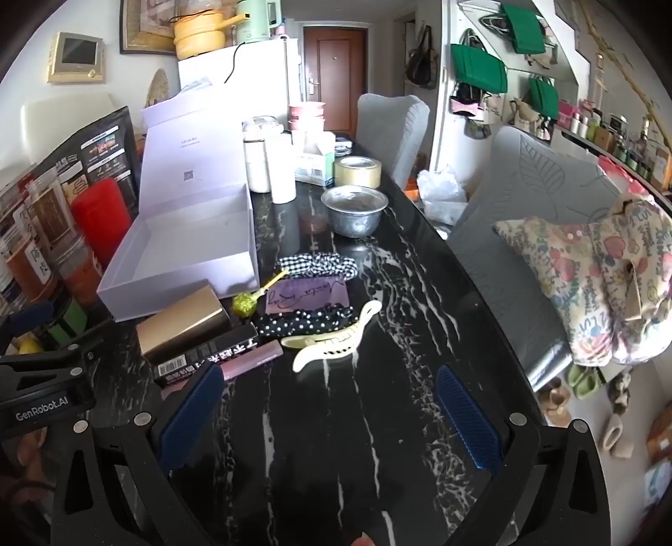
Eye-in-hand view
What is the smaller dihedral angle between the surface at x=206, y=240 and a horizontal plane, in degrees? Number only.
1

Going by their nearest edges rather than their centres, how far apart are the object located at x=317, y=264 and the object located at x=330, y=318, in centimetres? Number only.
6

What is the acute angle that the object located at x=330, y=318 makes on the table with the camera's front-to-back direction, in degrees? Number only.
85

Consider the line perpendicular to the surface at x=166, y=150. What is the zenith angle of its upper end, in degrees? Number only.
40

